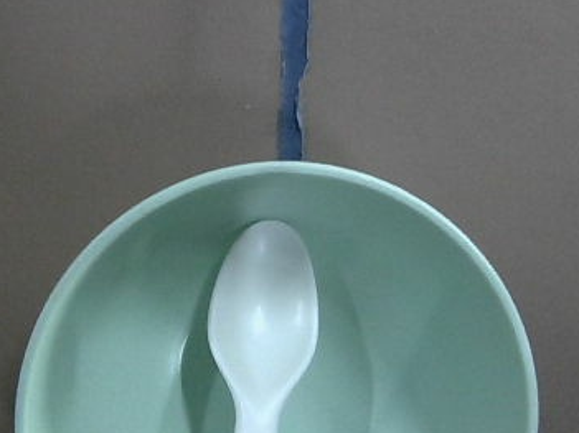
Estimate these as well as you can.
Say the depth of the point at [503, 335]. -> 22 cm.
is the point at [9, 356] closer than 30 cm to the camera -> Yes.
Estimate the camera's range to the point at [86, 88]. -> 25 cm.
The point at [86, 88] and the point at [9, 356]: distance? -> 9 cm.
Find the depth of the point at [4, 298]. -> 25 cm.
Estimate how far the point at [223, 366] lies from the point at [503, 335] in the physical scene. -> 8 cm.
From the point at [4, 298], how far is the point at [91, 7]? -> 10 cm.
